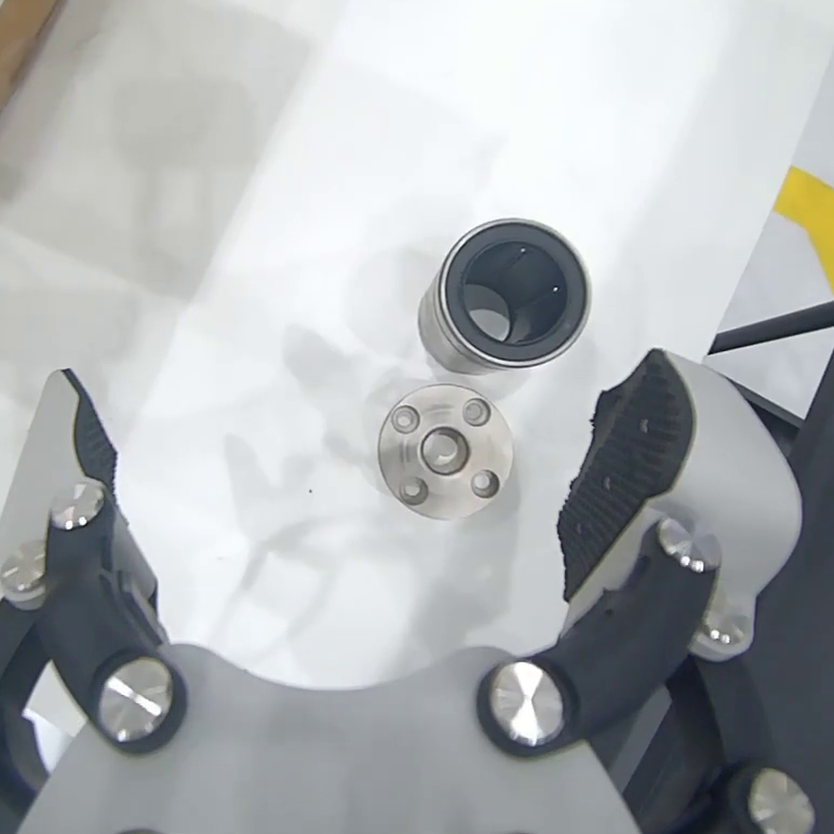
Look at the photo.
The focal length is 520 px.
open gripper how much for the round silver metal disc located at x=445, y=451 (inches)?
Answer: 2.2 inches
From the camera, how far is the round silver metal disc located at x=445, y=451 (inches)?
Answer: 8.9 inches
